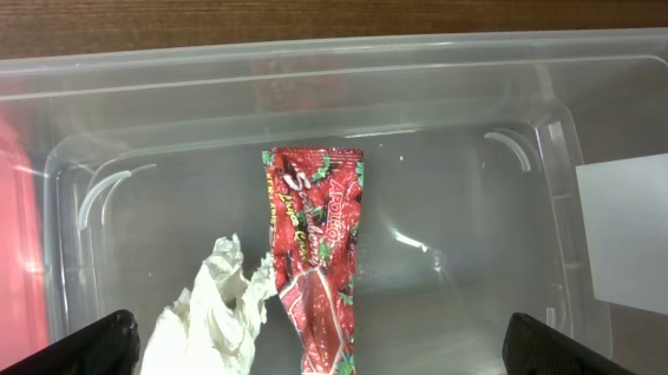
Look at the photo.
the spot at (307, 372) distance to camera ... 0.180 meters
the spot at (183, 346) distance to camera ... 0.161 meters
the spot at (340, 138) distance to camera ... 0.224 meters
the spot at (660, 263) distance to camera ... 0.195 meters
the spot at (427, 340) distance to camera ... 0.226 meters
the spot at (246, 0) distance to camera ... 0.225 meters
